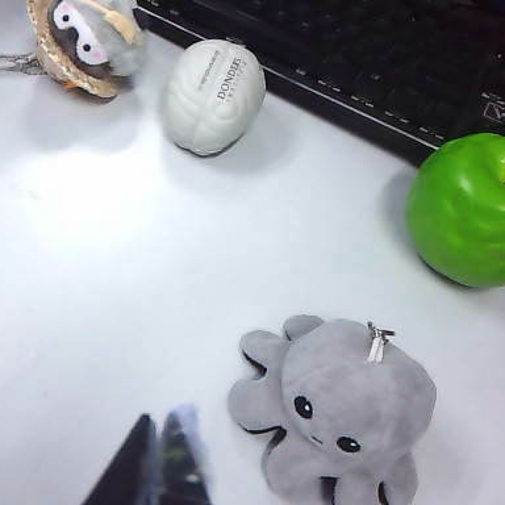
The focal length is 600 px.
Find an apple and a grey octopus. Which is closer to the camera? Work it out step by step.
Apple: pixel (491, 208), depth ≈ 29.4 cm
Grey octopus: pixel (334, 408), depth ≈ 22.6 cm
Compare the depths: 22.6 < 29.4
Answer: grey octopus
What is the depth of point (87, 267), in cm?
30.0
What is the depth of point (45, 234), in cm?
30.8
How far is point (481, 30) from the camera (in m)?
0.43
